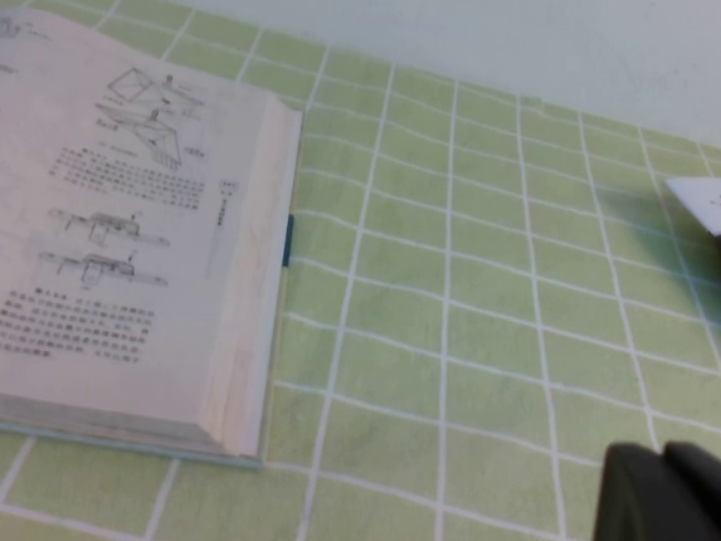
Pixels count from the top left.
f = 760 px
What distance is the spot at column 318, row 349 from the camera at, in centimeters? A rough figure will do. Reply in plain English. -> In camera coordinates, the spot at column 318, row 349 has a depth of 33 cm.
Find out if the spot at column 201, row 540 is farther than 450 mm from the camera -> No.
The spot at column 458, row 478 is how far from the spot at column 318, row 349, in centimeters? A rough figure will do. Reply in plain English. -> The distance from the spot at column 318, row 349 to the spot at column 458, row 478 is 8 cm.
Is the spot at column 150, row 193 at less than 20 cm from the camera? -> No.
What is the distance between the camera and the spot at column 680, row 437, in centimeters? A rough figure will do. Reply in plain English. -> Looking through the camera, the spot at column 680, row 437 is about 35 cm away.
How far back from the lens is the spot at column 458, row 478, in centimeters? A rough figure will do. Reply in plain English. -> From the lens, the spot at column 458, row 478 is about 30 cm away.
